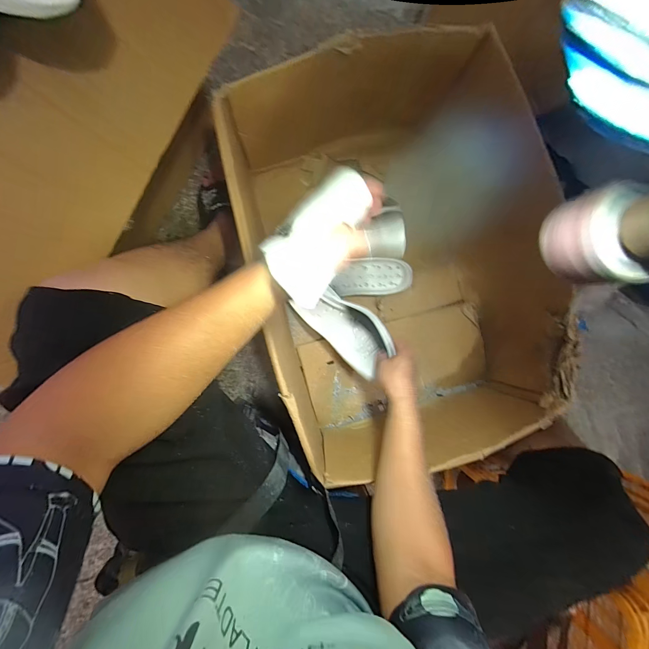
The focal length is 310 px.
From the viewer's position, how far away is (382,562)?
14.68 inches

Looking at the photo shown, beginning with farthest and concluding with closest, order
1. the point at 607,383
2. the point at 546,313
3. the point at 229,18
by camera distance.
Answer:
the point at 607,383 > the point at 546,313 > the point at 229,18

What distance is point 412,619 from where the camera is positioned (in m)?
0.30

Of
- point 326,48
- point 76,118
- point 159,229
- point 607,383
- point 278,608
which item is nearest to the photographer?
point 278,608

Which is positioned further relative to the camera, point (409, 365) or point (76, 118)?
point (409, 365)

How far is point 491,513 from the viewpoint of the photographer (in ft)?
2.81

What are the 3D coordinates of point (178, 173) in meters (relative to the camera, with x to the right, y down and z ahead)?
(-0.333, -0.344, 0.699)

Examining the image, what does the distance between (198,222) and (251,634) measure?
0.77 m

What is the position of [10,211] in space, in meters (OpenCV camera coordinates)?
(-0.360, -0.130, 0.351)

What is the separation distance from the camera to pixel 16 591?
0.470ft

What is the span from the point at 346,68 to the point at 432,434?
2.446 ft

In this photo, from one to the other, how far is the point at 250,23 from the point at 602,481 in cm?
117.9

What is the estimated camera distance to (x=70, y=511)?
0.606 ft

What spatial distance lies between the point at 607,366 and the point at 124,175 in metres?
1.26

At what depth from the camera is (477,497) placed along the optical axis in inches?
35.16

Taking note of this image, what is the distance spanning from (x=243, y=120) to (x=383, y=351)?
0.50 meters

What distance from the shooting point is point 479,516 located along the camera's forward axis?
2.901ft

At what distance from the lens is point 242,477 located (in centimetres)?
38.2

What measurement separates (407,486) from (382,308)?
0.43 m

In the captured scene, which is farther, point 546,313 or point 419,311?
point 419,311

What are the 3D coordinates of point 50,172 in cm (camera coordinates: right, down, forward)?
(-32.6, -18.0, 36.5)

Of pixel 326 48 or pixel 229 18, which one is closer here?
pixel 229 18

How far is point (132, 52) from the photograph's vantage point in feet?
1.19
